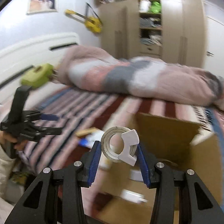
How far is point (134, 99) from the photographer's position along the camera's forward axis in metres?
0.604

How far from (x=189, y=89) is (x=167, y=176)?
61.6cm

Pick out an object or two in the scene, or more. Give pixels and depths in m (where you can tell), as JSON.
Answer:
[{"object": "open cardboard box", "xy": [169, 134], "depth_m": 0.201}, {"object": "white headboard", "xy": [22, 60]}, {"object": "white dispenser", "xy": [119, 146]}]

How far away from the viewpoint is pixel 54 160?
1.034ft

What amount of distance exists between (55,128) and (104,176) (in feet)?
0.629

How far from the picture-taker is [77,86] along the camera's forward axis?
774 millimetres

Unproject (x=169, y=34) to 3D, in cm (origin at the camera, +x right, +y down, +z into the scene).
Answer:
(99.0, -140.6, 130.7)

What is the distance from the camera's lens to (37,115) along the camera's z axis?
9.90 inches

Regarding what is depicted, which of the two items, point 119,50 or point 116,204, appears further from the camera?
point 119,50

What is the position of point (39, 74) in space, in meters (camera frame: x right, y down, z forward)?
(-0.602, -0.318, 0.683)

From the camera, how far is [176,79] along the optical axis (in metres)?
0.515

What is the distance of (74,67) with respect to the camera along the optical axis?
732 mm

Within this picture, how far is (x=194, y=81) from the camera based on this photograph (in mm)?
469

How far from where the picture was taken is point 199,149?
6.28 inches

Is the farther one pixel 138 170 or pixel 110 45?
pixel 110 45

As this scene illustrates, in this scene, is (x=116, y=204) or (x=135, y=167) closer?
(x=116, y=204)

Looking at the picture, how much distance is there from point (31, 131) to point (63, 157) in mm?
187

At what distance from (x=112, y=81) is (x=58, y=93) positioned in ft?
1.496
